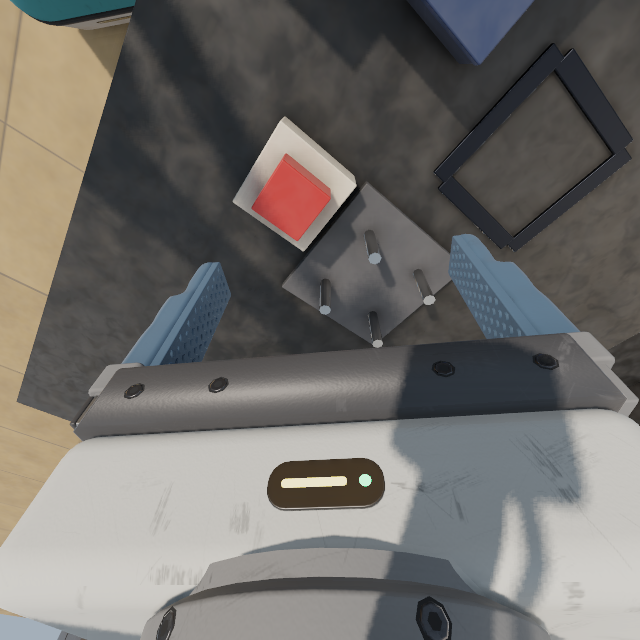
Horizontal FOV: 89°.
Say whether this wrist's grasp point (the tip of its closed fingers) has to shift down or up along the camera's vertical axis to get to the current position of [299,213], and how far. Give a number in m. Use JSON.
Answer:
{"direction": "up", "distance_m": 0.096}

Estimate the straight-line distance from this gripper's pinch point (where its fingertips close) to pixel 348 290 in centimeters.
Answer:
35.9

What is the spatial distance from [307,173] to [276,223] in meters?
0.065

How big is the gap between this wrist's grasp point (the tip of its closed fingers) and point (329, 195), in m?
0.234

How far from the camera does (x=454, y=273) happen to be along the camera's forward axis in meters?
0.151

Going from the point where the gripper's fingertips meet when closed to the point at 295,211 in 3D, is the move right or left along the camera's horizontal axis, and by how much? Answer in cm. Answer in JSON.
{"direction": "left", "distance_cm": 3.5}

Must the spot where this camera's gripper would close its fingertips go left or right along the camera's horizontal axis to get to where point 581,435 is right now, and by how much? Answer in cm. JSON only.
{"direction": "right", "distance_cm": 3.6}

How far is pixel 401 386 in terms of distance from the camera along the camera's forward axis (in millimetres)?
68

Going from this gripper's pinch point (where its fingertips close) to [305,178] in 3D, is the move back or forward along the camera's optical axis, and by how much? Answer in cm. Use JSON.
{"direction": "forward", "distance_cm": 19.0}

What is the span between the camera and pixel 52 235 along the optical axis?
127.8 cm

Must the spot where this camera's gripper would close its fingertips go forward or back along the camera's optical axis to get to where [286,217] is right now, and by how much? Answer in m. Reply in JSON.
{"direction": "forward", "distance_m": 0.216}

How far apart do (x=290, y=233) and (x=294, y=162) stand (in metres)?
0.077

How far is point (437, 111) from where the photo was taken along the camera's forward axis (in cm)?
38.0

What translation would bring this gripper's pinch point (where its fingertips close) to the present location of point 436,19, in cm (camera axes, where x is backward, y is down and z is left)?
(-14.0, -25.2, -10.1)

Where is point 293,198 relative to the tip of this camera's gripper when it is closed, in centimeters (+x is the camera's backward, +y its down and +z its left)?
(-20.2, -10.9, 3.7)

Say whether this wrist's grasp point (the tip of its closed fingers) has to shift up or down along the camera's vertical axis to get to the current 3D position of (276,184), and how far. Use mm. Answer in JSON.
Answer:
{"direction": "up", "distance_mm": 122}

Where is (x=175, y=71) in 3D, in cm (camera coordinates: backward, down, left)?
(-36.3, -27.7, 16.1)

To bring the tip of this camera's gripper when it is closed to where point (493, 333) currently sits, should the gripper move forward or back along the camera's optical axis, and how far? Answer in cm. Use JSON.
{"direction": "back", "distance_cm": 4.8}

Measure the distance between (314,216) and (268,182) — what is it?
6.2cm

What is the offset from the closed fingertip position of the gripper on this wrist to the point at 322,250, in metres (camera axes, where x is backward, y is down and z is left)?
(-0.315, -0.076, 0.003)
